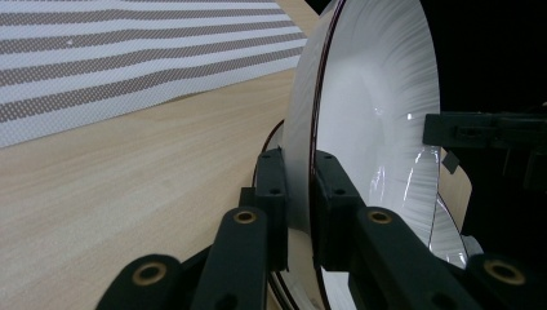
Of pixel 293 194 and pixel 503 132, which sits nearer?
pixel 293 194

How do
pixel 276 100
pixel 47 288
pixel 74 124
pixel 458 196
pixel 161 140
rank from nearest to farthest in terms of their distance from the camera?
pixel 47 288 < pixel 74 124 < pixel 161 140 < pixel 276 100 < pixel 458 196

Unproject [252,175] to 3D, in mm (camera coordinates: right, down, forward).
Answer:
(-16, 14, 205)

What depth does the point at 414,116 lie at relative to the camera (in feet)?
0.660

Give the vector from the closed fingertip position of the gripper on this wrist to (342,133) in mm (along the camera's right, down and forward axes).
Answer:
(32, -21, 57)

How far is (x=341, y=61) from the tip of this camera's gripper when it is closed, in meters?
0.089

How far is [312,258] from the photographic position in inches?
3.24

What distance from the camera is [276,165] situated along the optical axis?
0.098m

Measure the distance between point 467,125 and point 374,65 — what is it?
0.258 feet

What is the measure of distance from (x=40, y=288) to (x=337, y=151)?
0.512ft

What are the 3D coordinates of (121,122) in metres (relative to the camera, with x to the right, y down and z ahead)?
(-0.095, -0.021, 0.175)

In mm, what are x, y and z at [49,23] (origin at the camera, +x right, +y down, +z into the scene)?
(-150, -88, 186)

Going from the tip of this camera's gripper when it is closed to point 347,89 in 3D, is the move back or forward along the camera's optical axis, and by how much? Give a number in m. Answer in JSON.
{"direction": "forward", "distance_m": 0.063}

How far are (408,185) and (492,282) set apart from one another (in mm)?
156

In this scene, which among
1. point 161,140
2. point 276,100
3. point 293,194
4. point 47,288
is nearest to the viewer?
point 293,194

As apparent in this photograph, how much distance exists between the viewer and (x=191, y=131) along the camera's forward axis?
199 millimetres

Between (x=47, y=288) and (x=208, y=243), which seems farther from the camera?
(x=208, y=243)

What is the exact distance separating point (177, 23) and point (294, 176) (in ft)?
0.735

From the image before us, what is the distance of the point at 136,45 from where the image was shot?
21.3cm

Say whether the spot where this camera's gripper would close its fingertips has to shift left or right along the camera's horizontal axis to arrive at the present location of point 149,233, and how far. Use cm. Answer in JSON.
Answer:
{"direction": "left", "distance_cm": 7.7}

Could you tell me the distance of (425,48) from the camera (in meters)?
0.181

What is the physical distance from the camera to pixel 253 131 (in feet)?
0.751

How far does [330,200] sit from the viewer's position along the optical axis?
0.075 m

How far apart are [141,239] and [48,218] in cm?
4.3

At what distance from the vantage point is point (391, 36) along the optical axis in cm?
17.1

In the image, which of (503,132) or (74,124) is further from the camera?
(503,132)
